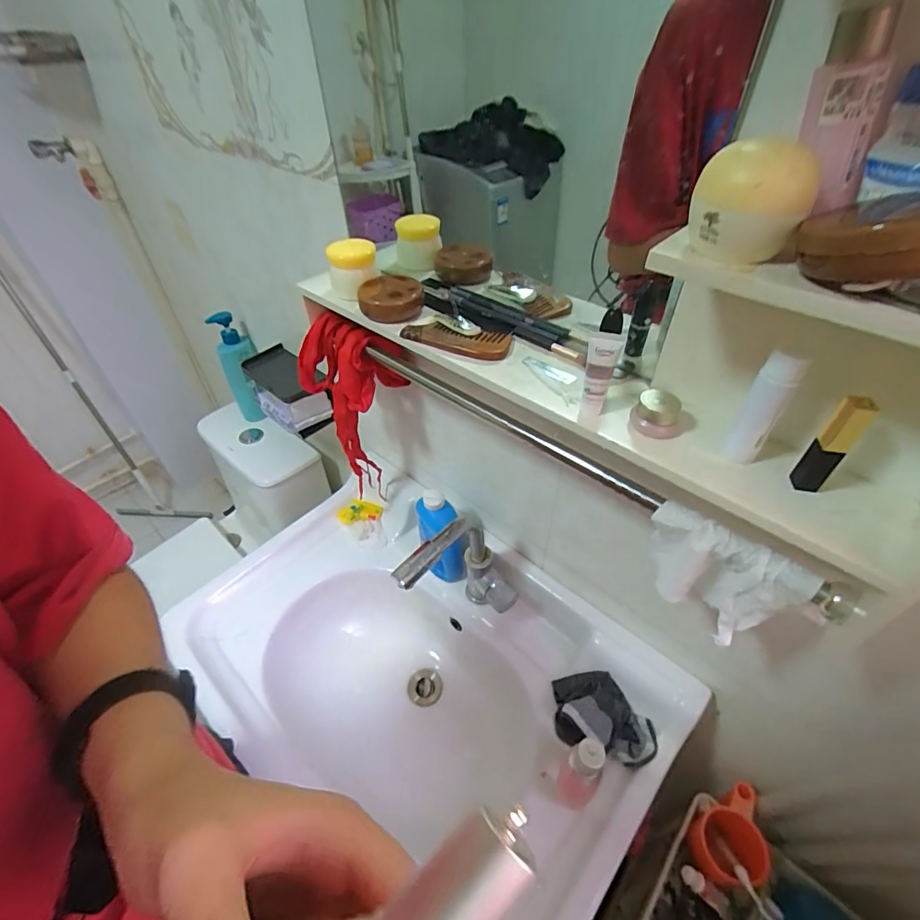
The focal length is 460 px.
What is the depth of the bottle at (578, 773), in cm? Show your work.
Edge pixels: (597, 740), (565, 805)
Actual size ≈ 8.4 cm
Size in pixels = √((597 − 565)² + (805 − 740)²) = 72 px
Distance from the camera = focal length × actual size / size in pixels = 460 × 8.4 / 72 = 53.7 cm
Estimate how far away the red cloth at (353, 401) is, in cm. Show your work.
Edge pixels: (302, 339), (380, 486)
Actual size ≈ 26.4 cm
Size in pixels = √((380 − 302)² + (486 − 339)²) = 166 px
Distance from the camera = focal length × actual size / size in pixels = 460 × 26.4 / 166 = 73.2 cm
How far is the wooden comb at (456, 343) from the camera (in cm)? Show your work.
Edge pixels: (400, 332), (510, 350)
Actual size ≈ 11.8 cm
Size in pixels = √((510 − 400)² + (350 − 332)²) = 111 px
Distance from the camera = focal length × actual size / size in pixels = 460 × 11.8 / 111 = 48.9 cm
